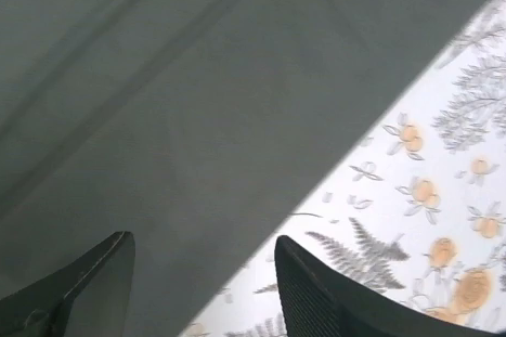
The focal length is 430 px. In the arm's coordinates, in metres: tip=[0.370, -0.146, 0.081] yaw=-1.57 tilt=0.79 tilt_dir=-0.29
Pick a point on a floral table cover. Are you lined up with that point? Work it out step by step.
Floral table cover: at (438, 214)
Where the gripper would land, going straight down: (166, 211)
Offset right in the image ~ 0.167 m
Offset up in the image ~ -0.010 m
Image right, in the arm's axes = (cos(yaw), sin(yaw)) = (cos(-1.57), sin(-1.57)) = (0.001, -1.000)
Image up, in the arm's axes = (-sin(yaw), cos(yaw)) = (1.000, 0.001)
Move = offset right * image right + offset up * image up = 0.167 * (0.001, -1.000) + (-0.010) * (1.000, 0.001) = (-0.010, -0.167) m
Goal = tip + move = (0.370, -0.146) + (-0.010, -0.167) = (0.360, -0.313) m
Distance to move = sqrt((-0.010)**2 + (-0.167)**2) = 0.167 m
Lined up (within 0.02 m)? 0.167 >= 0.02, so no
